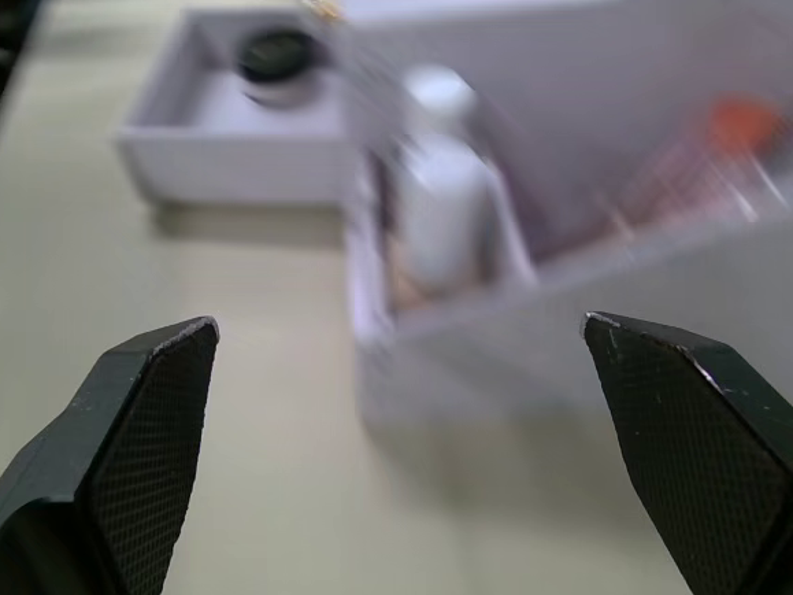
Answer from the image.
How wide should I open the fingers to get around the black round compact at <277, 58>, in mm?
about 50 mm
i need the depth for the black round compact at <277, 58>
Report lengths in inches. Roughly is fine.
about 14 in
